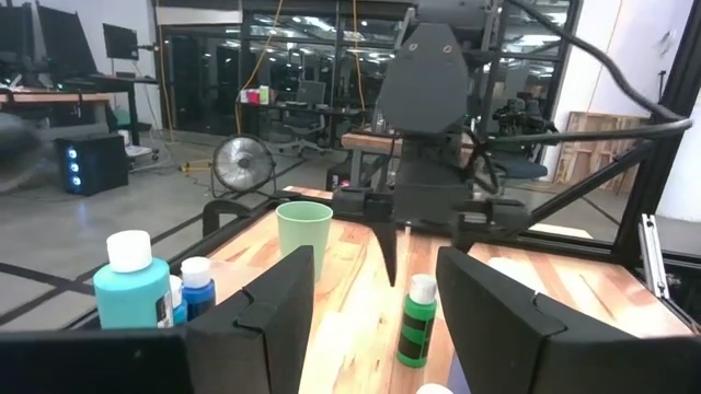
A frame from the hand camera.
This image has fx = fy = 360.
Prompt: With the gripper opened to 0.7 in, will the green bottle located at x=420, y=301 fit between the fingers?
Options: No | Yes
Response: No

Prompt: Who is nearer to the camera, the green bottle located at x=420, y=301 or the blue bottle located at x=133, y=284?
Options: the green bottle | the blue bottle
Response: the blue bottle

